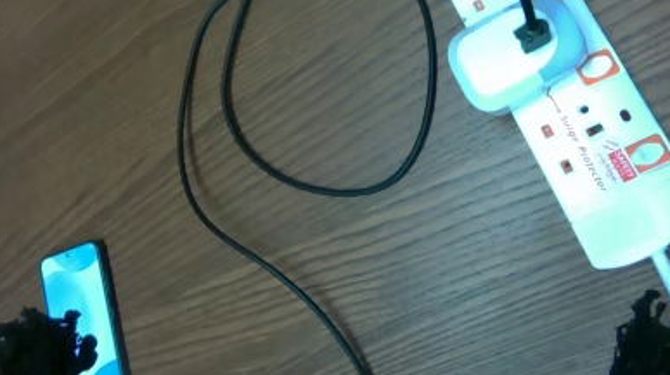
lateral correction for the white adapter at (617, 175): Right by 5.6 inches.
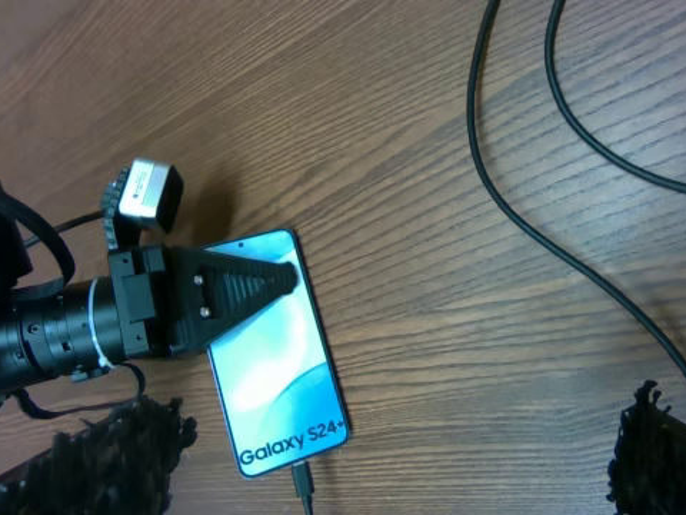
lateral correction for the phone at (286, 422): Left by 3.1 inches.
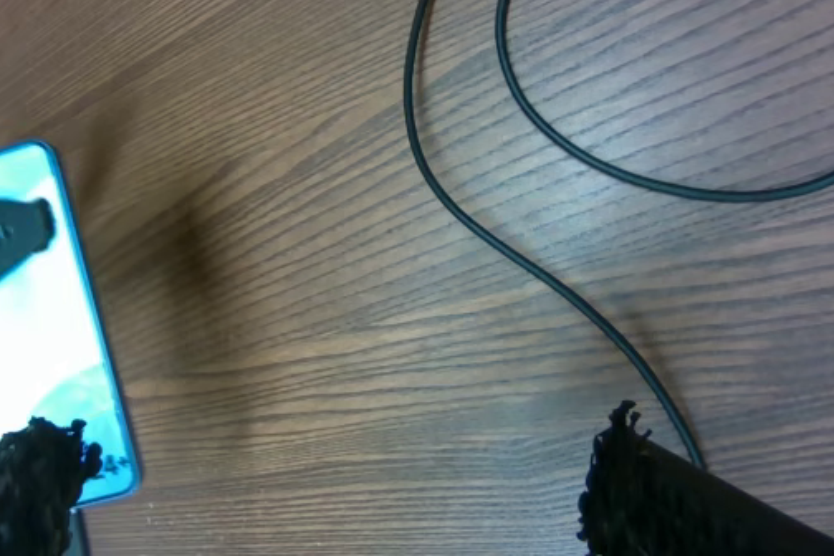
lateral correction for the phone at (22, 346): Left by 5.5 inches.
